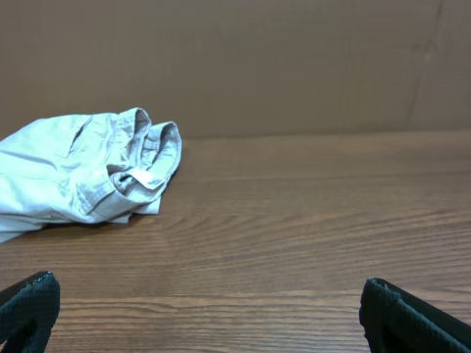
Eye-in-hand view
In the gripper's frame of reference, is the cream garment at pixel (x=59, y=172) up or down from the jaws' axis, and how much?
0.11m down
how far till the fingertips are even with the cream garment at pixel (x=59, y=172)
0.31m
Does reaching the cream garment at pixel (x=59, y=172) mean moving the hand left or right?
left
